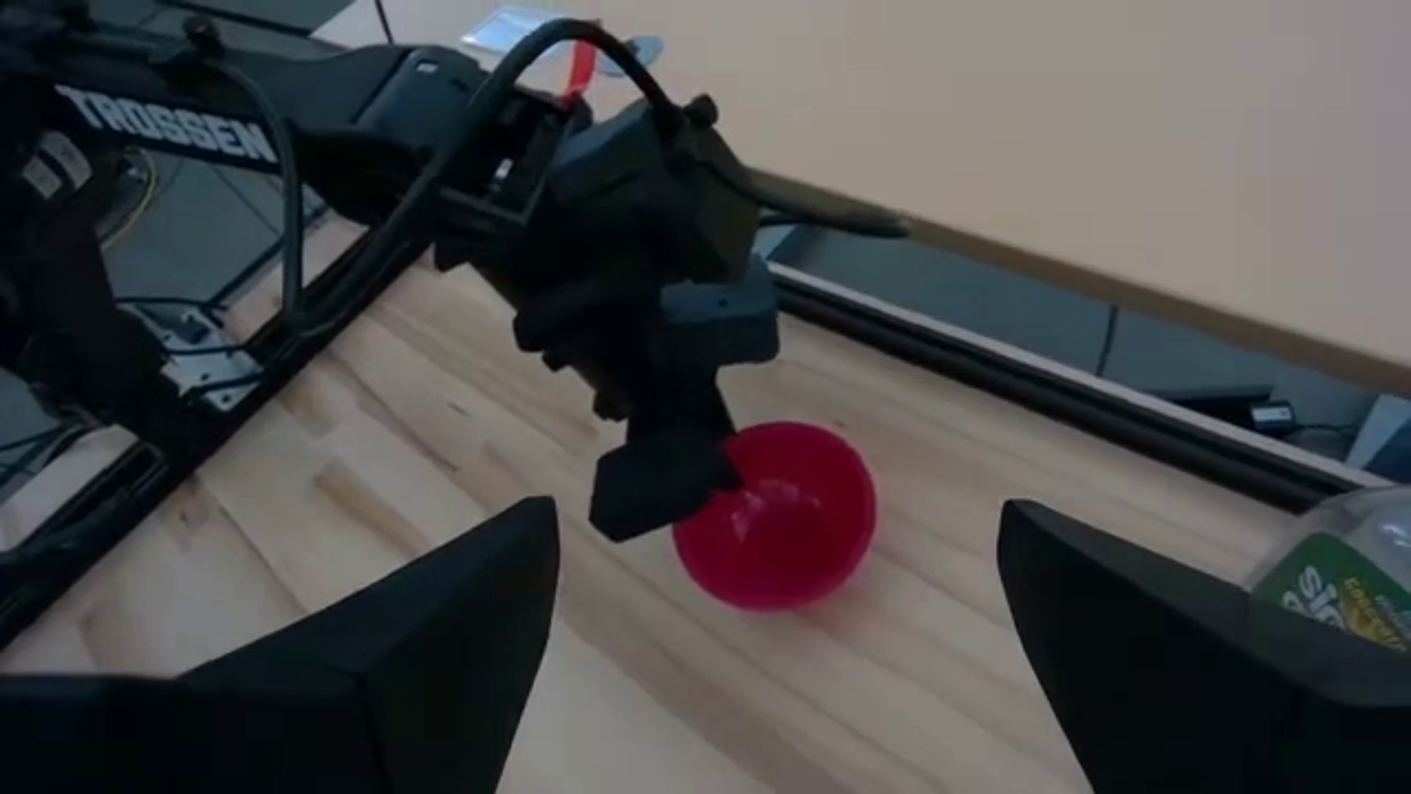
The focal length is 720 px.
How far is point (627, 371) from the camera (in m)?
0.349
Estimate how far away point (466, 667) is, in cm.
7.6
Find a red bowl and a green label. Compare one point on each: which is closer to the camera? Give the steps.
Red bowl: at (772, 543), depth: about 42.3 cm
Green label: at (1326, 583), depth: about 26.6 cm
Compare the depths: 26.6 < 42.3
Closer to the camera: green label
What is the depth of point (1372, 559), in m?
0.243
